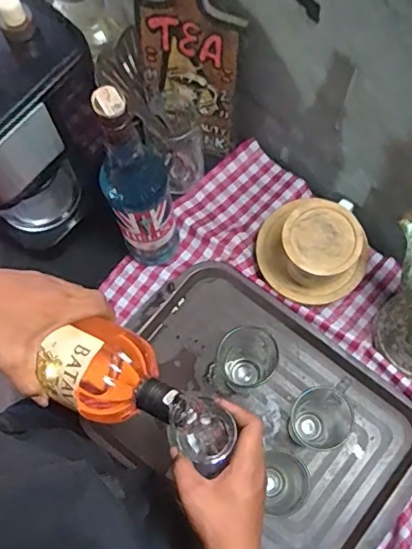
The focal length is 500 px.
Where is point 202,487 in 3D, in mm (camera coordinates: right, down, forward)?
(-3, 189, 420)

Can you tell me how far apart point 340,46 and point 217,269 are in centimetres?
31.4

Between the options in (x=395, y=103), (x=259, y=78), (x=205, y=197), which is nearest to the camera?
(x=395, y=103)

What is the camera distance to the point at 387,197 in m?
0.68

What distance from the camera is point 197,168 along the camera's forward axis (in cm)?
79.2

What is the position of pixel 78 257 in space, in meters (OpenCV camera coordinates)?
(-0.192, -0.018, 0.803)

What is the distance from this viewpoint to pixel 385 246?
73.8 cm

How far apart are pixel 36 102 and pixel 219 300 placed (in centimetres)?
32.7

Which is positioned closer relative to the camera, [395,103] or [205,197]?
[395,103]

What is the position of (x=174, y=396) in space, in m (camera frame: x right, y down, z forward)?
(-0.028, 0.113, 0.447)

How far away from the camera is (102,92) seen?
1.594 feet

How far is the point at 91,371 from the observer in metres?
0.45

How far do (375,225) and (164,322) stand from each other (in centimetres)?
33.5

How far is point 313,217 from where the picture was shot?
65.2 cm

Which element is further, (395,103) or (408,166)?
(408,166)

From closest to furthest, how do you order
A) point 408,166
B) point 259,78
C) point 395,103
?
1. point 395,103
2. point 408,166
3. point 259,78

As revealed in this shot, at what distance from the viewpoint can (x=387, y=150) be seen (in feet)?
2.06

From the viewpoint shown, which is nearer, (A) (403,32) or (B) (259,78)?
(A) (403,32)

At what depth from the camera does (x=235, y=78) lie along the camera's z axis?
70.9 cm

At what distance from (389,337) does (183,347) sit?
0.926 feet

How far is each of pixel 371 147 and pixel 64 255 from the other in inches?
17.79

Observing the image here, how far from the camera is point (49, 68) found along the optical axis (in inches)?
21.97

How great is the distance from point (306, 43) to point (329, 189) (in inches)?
8.58
